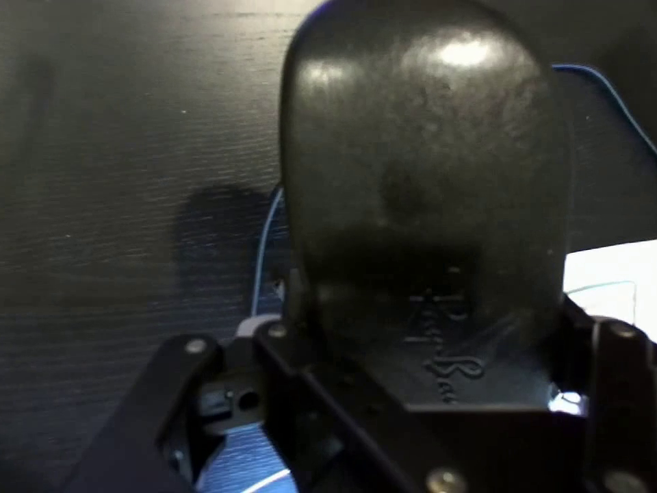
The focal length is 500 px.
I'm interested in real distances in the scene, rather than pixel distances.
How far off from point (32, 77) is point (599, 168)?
0.40 metres

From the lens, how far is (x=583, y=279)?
16.32 inches

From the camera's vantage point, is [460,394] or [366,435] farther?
[460,394]

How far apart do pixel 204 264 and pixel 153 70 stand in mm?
128

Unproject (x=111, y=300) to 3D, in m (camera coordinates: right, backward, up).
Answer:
(-0.145, -0.336, -0.037)

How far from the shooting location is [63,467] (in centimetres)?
35.7

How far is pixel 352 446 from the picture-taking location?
0.265 ft

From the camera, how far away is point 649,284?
42.9 centimetres

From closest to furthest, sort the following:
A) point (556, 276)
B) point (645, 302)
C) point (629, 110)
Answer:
point (556, 276) < point (629, 110) < point (645, 302)

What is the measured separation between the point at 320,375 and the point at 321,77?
0.06 metres

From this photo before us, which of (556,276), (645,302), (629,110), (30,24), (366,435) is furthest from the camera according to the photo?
(645,302)

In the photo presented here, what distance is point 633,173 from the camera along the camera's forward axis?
0.41 meters

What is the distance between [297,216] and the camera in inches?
4.76

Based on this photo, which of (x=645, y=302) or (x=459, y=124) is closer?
(x=459, y=124)

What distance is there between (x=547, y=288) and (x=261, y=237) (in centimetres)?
24.4

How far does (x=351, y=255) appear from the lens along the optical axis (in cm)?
12.3

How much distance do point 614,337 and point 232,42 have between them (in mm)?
277

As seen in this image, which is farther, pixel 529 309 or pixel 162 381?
pixel 529 309

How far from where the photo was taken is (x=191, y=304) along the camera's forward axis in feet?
1.14

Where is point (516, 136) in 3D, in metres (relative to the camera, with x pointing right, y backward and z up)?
(0.043, -0.115, 0.025)

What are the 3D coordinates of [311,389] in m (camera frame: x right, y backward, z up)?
(-0.003, -0.092, -0.026)

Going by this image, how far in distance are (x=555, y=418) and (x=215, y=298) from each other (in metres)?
0.28

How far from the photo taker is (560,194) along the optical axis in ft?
0.40
